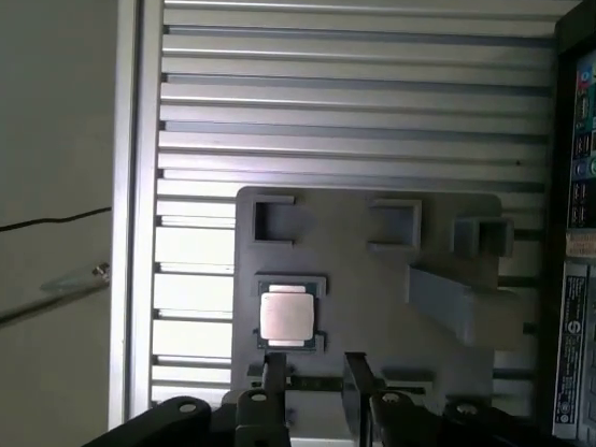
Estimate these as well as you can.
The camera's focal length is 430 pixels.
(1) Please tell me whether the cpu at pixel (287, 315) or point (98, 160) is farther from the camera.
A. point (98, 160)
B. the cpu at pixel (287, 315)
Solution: A
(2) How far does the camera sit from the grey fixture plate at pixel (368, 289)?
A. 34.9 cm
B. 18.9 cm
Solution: A
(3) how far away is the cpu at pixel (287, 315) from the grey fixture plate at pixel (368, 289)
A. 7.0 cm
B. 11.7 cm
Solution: A
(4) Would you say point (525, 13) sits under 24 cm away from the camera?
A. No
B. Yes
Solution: A
